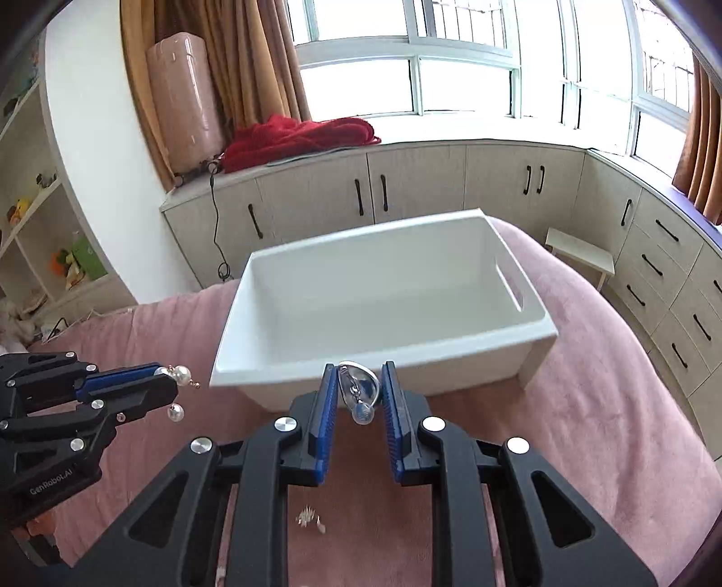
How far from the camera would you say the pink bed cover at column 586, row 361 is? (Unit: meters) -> 0.228
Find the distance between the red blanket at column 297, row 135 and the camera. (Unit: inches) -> 30.0
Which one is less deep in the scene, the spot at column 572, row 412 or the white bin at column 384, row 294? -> spot at column 572, row 412
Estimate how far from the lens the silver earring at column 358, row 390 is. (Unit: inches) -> 4.7
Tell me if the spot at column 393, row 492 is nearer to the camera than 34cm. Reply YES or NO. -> YES
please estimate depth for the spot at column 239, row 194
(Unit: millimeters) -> 774
